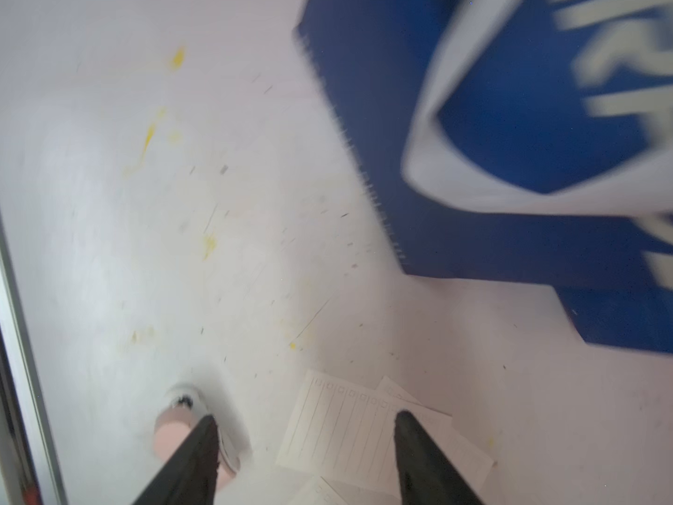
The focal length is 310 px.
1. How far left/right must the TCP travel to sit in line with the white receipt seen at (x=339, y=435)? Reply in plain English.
Seen from the wrist camera, the white receipt seen at (x=339, y=435) is offset from the fingertips by 2.1cm to the right.
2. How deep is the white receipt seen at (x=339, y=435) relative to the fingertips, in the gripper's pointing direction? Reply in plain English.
Projected onto the approach axis, the distance from the fingertips to the white receipt seen at (x=339, y=435) comes to 9.9cm.
